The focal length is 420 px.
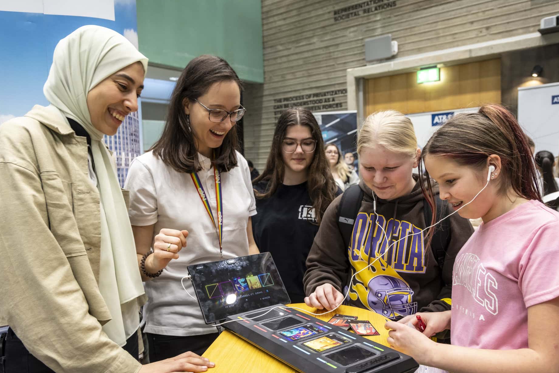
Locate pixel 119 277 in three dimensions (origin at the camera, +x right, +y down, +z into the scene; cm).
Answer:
(-48, 27, 125)

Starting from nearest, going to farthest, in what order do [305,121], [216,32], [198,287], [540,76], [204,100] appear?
[198,287] → [204,100] → [305,121] → [540,76] → [216,32]

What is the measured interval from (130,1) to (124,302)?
2.43 metres

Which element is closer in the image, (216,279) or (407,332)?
(407,332)

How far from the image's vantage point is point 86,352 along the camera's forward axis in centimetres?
97

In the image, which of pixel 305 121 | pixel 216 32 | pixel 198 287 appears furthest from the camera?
pixel 216 32

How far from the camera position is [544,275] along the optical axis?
2.82 ft

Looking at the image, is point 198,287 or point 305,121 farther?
point 305,121

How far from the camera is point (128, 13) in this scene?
296 centimetres

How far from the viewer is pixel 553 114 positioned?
5054mm

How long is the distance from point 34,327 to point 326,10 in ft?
23.7

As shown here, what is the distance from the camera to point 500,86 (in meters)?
5.58

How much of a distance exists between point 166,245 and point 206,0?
6446 mm

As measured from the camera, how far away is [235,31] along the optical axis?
7467 millimetres

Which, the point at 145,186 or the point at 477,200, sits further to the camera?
the point at 145,186

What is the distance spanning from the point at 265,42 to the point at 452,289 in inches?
294

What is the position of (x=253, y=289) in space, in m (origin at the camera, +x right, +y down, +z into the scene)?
(-0.09, 0.35, 1.40)

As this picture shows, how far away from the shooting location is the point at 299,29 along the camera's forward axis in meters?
7.57

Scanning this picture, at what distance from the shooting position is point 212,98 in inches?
62.3

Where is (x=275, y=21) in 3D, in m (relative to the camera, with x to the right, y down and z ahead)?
(-0.07, -3.05, 7.83)

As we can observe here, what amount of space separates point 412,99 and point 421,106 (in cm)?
18

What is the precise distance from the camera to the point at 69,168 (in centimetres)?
111

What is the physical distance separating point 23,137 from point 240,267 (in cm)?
73
